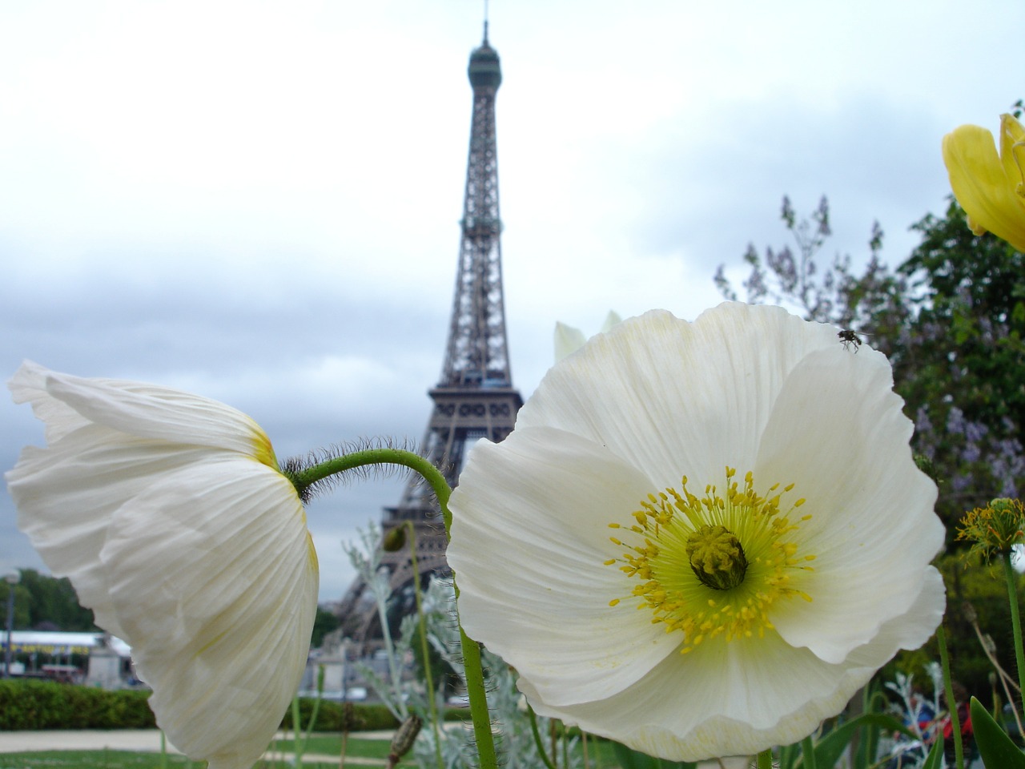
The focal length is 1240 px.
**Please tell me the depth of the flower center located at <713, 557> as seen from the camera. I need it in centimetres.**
23.6 cm

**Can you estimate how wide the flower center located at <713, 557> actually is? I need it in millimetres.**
40 mm

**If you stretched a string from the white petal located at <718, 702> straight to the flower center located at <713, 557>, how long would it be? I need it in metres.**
0.028 m

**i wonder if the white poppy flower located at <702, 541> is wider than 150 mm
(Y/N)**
N

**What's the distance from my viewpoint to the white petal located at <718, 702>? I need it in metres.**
0.220 m

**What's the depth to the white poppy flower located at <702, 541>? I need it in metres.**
0.238 m

